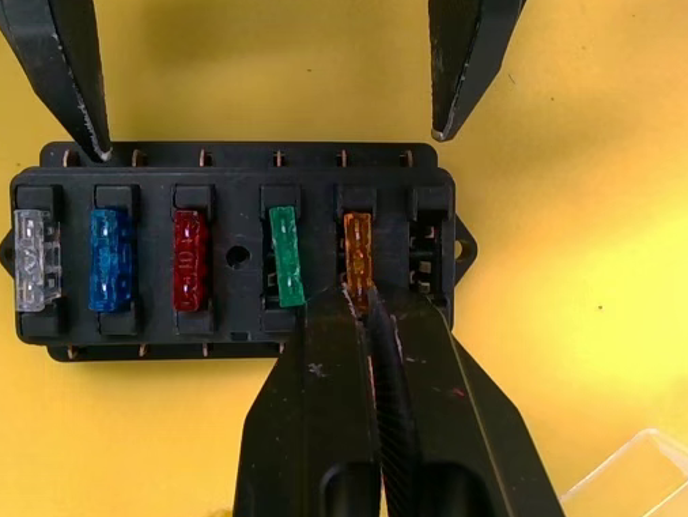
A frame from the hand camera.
(1) Say the depth of the fuse box near (233, 248).
Solution: 115 millimeters.
(2) Estimate how far pixel (619, 452) lies from the fuse box near (233, 248) in the physical scene.
Solution: 120 millimeters.
(3) How far does the camera sit from pixel (82, 357)?
Solution: 118 millimeters.
(4) How far into the scene is pixel (626, 407), counting from the camera?
Solution: 151 millimeters.
(5) Give the depth of pixel (578, 127) relative to the camera.
Solution: 145 millimeters.
(6) Seen from the camera, which is farther off, pixel (118, 331) or pixel (619, 452)?
Solution: Pixel (619, 452).
(7) Depth of pixel (622, 245) from the viewer?
Solution: 148 millimeters.
